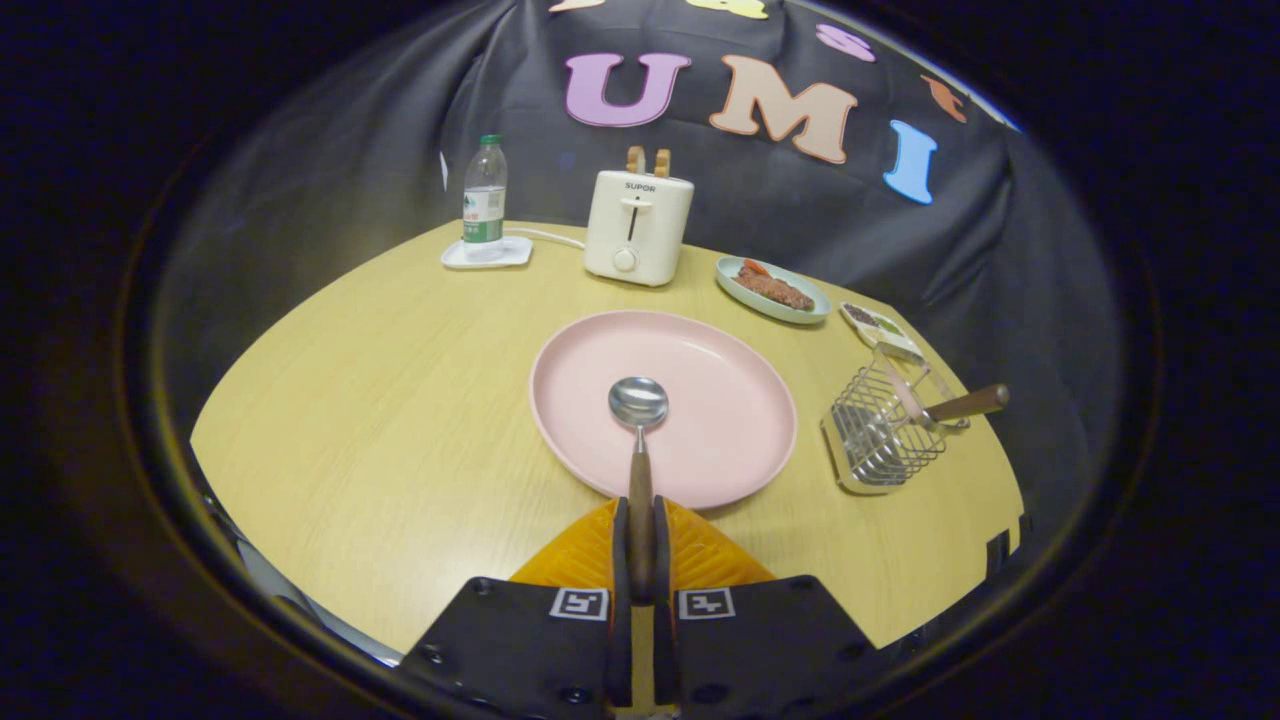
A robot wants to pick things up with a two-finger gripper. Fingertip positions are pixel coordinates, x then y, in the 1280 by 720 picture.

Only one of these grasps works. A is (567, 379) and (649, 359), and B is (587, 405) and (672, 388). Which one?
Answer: B

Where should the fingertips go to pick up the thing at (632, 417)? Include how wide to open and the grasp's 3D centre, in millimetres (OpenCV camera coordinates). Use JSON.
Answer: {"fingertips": [[593, 410], [672, 391]], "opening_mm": 64, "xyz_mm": [-9, 22, 234]}

